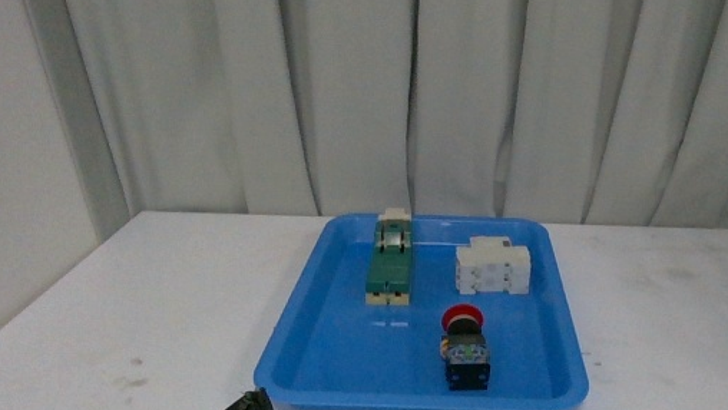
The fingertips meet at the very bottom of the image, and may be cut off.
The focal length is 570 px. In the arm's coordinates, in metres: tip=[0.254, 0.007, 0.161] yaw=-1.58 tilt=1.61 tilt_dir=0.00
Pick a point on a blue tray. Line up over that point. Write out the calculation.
Blue tray: at (331, 361)
Where the gripper would land: below the image
Error right in the image: about -0.104 m
Error up in the image: about 0.337 m
Image right, in the arm's axes = (cos(yaw), sin(yaw)) = (cos(-1.58), sin(-1.58)) = (-0.009, -1.000)
Image up, in the arm's axes = (-sin(yaw), cos(yaw)) = (1.000, -0.009)
Move = error right * image right + error up * image up = -0.104 * (-0.009, -1.000) + 0.337 * (1.000, -0.009) = (0.338, 0.101) m
New position = tip + move = (0.254, 0.007) + (0.338, 0.101) = (0.592, 0.108) m
Length of the move = sqrt(0.338^2 + 0.101^2) = 0.353 m
Lined up to begin with (within 0.02 m)? 0.353 >= 0.02, so no
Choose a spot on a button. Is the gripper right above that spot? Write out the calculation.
Button: at (466, 343)
Where the gripper would land: below the image
Error right in the image: about 0.015 m
Error up in the image: about 0.320 m
Image right, in the arm's axes = (cos(yaw), sin(yaw)) = (cos(-1.58), sin(-1.58)) = (-0.009, -1.000)
Image up, in the arm's axes = (-sin(yaw), cos(yaw)) = (1.000, -0.009)
Move = error right * image right + error up * image up = 0.015 * (-0.009, -1.000) + 0.320 * (1.000, -0.009) = (0.320, -0.018) m
New position = tip + move = (0.254, 0.007) + (0.320, -0.018) = (0.574, -0.011) m
Length of the move = sqrt(0.320^2 + (-0.018)^2) = 0.321 m
Lined up (within 0.02 m)? 0.321 >= 0.02, so no
